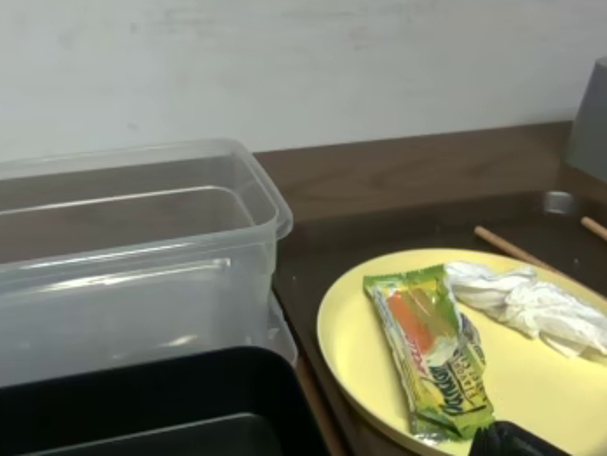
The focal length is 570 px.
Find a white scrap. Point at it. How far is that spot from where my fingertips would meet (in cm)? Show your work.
Where the fingertips would meet: pixel (224, 455), depth: about 9.5 cm
White scrap: pixel (522, 299), depth: about 34.0 cm
Ahead = object depth - fingertip depth = 34.0 - 9.5 = 24.5 cm
Right of the fingertips: about 17.8 cm
Down from the fingertips: about -0.7 cm
Total distance = sqrt(ahead^2 + right^2 + down^2) = sqrt(24.5^2 + 17.8^2 + (-0.7)^2) = 30.3 cm
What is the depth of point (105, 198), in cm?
38.1
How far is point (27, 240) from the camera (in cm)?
37.9
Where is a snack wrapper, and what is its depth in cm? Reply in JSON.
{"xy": [428, 331], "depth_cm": 34.8}
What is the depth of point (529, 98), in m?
0.65
